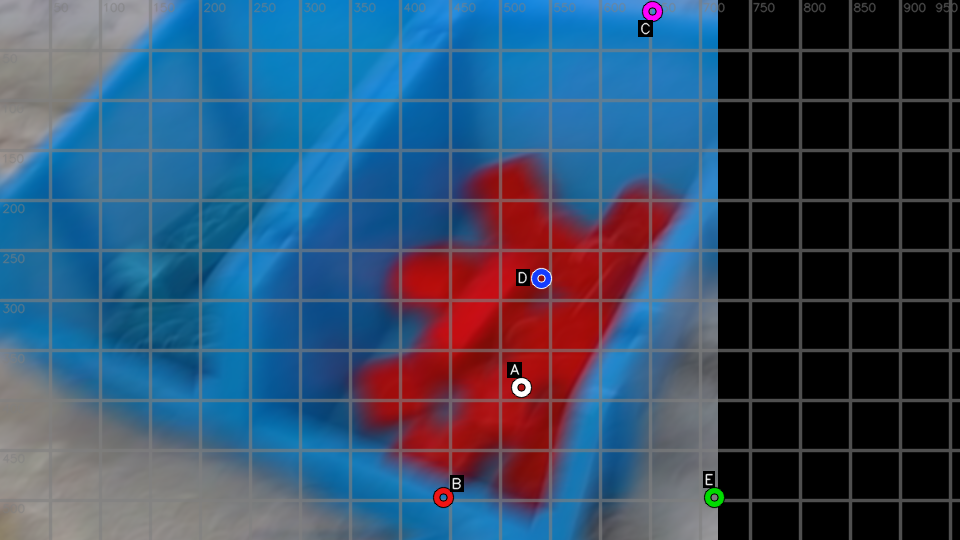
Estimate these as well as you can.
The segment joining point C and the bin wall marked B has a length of 9.1 inches.
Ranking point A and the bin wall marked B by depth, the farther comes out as point A.
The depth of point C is 18.5 inches.
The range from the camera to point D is 19.6 inches.
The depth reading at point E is 17.0 inches.
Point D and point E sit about 5.0 inches from each other.
